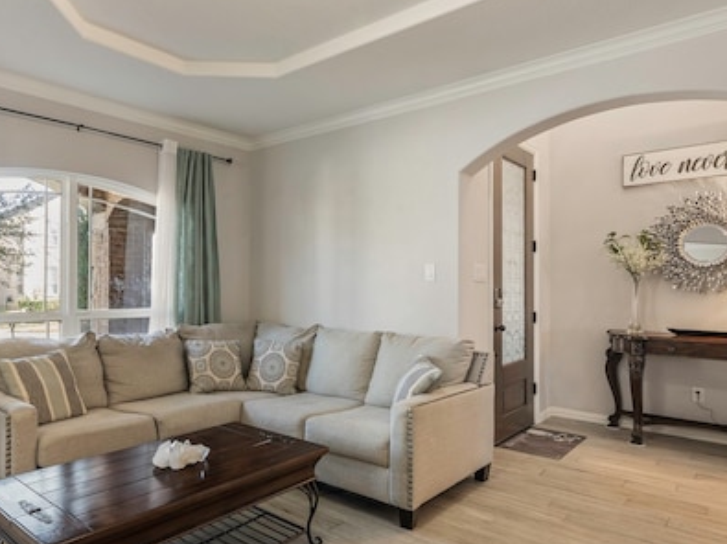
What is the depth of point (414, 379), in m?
2.988
